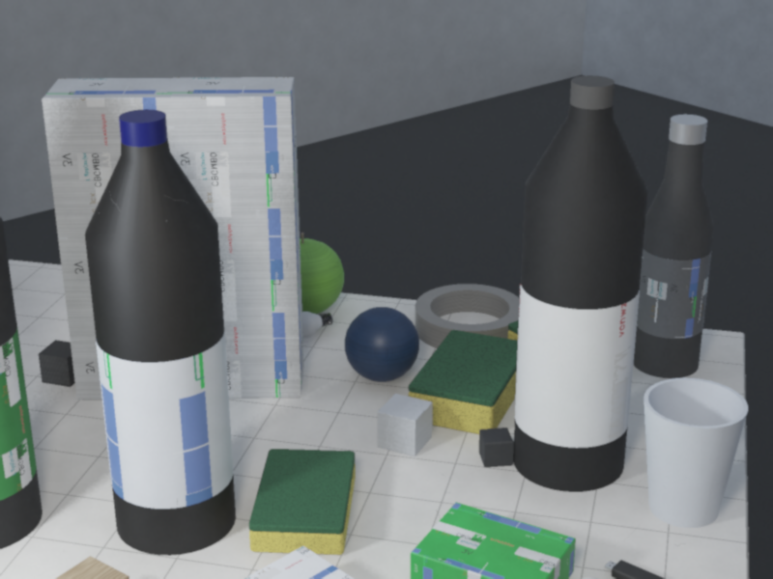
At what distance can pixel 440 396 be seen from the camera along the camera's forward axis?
1069 mm

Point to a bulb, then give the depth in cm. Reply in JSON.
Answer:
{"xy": [314, 322], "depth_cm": 122.7}

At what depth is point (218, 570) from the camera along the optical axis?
0.907m

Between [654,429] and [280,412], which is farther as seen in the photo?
[280,412]

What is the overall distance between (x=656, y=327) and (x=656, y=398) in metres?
0.192

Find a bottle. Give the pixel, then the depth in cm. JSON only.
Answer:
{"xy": [675, 260], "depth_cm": 111.2}

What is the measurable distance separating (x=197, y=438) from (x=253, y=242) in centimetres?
22.6

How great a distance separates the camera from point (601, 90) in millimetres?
893

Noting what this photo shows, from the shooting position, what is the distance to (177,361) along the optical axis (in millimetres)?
861

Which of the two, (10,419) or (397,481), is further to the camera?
(397,481)

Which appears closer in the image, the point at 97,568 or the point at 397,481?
the point at 97,568

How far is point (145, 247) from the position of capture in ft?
2.710

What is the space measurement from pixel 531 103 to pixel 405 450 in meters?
3.748

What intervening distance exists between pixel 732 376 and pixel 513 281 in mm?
2096

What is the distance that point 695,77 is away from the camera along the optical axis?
4.608m

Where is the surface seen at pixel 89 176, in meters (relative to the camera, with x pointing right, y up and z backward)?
(-0.238, 0.091, -1.041)

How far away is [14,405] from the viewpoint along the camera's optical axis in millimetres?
905

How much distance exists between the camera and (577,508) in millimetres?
975

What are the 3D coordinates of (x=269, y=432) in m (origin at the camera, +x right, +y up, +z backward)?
(-0.097, -0.119, -1.076)
